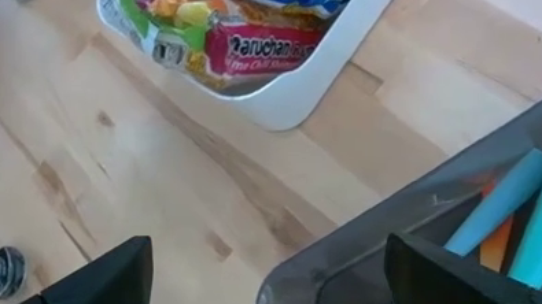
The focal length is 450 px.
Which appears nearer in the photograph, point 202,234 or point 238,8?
point 238,8

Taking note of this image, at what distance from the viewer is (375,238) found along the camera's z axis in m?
0.257

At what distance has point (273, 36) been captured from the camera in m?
0.237

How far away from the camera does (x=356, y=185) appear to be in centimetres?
27.9

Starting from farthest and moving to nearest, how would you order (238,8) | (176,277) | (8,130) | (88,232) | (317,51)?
(8,130), (88,232), (176,277), (317,51), (238,8)

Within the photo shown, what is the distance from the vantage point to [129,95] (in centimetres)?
35.0

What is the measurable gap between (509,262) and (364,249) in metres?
0.073

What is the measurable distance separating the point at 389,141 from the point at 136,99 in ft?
0.631

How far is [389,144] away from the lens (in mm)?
280

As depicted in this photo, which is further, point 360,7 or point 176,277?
point 176,277

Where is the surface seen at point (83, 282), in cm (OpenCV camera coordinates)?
(-3.3, 2.3, 7.4)

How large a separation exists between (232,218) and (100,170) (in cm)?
11.8

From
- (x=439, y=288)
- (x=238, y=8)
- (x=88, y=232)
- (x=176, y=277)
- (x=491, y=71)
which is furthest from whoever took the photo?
(x=88, y=232)

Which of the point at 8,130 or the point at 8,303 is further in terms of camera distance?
the point at 8,130

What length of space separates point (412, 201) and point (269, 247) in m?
0.092

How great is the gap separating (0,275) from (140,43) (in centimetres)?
22.7

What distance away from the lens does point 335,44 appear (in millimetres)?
263

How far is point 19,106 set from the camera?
384 millimetres

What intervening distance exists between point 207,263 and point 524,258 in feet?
0.592

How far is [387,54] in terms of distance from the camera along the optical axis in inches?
11.68

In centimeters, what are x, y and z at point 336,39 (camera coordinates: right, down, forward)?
(3.6, -6.3, 26.0)

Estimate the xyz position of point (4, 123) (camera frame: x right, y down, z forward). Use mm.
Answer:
(-238, -26, 384)

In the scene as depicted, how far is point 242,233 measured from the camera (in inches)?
11.48
